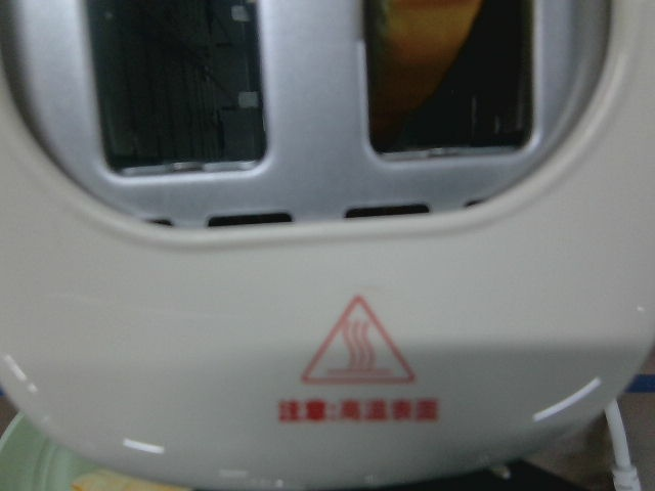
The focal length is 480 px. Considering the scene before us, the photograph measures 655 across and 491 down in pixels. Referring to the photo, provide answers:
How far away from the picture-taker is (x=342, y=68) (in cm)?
7.0

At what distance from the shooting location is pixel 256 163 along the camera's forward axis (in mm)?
74

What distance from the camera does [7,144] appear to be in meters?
0.071

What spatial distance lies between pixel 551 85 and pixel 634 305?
37 millimetres

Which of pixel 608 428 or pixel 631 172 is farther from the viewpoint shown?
pixel 608 428

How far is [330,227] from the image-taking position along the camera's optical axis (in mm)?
72

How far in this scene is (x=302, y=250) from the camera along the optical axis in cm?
7.2

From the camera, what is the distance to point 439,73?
78mm

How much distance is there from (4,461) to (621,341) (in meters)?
0.267

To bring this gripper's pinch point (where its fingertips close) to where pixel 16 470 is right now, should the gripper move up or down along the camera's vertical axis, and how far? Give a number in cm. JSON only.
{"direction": "down", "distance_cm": 5.1}

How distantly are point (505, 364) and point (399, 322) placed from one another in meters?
0.018

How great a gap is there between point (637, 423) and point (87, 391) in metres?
0.273

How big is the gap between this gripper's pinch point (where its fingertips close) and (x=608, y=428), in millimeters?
163

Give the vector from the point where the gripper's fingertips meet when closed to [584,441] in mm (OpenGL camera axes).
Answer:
(122, -44, -88)

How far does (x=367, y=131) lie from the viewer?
7.2 centimetres

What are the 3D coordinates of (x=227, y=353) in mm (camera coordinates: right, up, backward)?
(-16, -17, -74)

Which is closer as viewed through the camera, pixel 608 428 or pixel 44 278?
pixel 44 278

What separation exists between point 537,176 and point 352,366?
0.132 ft

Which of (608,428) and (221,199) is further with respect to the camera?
(608,428)

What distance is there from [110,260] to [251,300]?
0.022 metres

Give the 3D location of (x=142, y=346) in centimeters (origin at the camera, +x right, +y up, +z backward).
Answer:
(-2.9, -1.6, -7.4)

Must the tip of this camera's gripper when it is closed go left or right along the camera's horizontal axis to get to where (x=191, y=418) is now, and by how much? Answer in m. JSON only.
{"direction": "left", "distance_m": 0.034}

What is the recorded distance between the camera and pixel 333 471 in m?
0.078

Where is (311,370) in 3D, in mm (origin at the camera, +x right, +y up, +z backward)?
(-3, -19, -74)

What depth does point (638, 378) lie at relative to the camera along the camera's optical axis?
244 millimetres
